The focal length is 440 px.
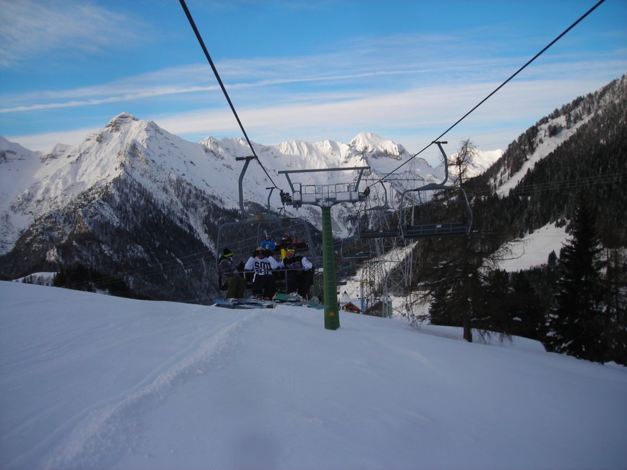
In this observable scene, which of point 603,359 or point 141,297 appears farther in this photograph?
point 141,297

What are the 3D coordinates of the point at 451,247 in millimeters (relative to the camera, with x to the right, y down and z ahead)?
(5526, 502, 17484)

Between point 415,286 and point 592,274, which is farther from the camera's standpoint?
point 592,274

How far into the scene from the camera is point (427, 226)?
14.1m

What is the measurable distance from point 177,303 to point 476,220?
12.1m

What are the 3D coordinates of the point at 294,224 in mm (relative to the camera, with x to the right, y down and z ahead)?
(-650, -361, 14727)

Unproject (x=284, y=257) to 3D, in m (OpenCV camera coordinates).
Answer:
(-0.94, 0.72, 14.06)

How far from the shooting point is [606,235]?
893 inches

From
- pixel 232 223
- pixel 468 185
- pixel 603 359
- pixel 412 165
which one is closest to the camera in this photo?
pixel 232 223

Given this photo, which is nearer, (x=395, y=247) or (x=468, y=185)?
(x=468, y=185)

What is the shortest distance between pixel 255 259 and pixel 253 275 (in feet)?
2.02

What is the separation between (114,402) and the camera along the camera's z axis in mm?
3842

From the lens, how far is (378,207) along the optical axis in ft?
47.2

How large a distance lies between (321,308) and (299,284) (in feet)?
5.01

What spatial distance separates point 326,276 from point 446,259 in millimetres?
9358

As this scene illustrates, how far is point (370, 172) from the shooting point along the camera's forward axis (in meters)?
17.0

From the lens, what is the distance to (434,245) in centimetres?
1830

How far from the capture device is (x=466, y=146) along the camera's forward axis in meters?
17.8

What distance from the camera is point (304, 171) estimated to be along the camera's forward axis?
996 cm

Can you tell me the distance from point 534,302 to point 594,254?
7.73m

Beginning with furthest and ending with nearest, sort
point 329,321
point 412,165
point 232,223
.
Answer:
1. point 412,165
2. point 232,223
3. point 329,321

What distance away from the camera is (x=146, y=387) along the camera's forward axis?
420 centimetres

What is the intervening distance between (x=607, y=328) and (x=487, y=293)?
850cm
